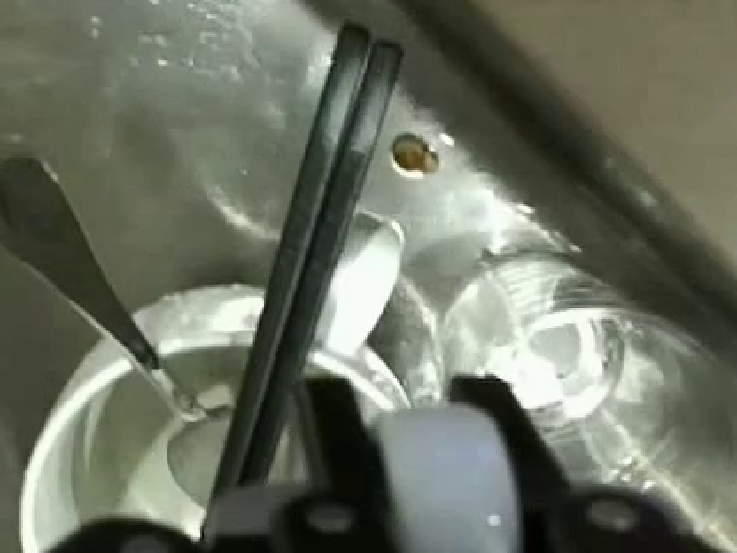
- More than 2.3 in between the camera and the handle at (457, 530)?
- Yes.
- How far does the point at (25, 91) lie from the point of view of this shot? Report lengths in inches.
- About 14.7 in.
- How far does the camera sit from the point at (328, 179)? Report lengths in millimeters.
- About 300 mm.
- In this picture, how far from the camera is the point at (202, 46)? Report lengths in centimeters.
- About 37.2 cm.
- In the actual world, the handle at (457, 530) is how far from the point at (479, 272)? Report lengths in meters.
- About 0.258 m.
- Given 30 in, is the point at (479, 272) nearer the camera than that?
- Yes.
